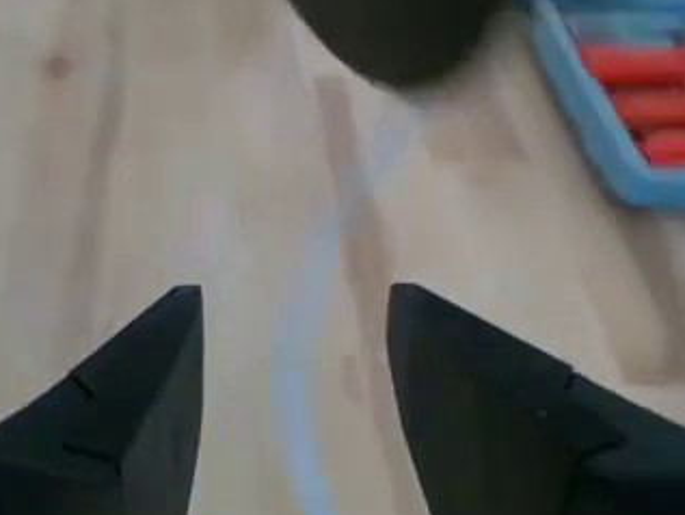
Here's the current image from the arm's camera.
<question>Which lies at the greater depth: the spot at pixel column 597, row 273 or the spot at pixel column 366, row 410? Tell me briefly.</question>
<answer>It's the spot at pixel column 597, row 273.</answer>
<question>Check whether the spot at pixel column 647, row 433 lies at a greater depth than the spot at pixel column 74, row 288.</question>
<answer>No.</answer>
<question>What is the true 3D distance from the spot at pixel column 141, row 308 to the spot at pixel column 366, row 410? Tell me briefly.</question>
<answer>Somewhere around 0.085 m.</answer>
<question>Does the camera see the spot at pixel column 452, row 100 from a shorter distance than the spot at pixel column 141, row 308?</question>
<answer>No.</answer>
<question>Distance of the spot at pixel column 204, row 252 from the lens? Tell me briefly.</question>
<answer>0.261 m or so.</answer>
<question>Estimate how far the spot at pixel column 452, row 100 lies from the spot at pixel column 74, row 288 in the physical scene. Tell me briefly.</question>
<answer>0.191 m</answer>
